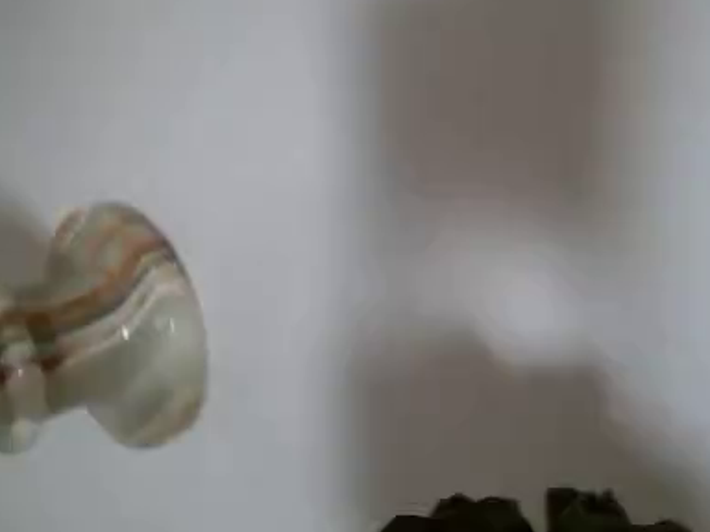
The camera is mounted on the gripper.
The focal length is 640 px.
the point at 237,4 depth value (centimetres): 16.1
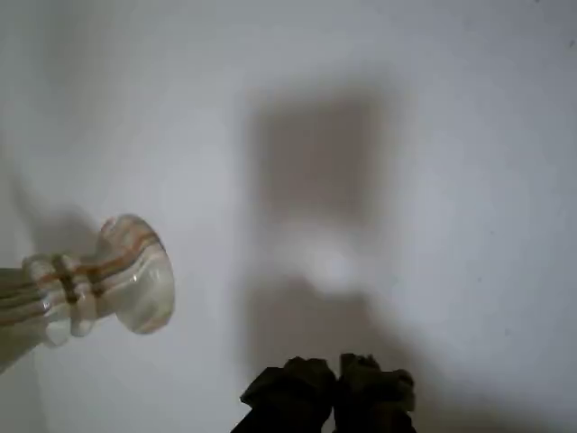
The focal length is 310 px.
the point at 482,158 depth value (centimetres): 9.4
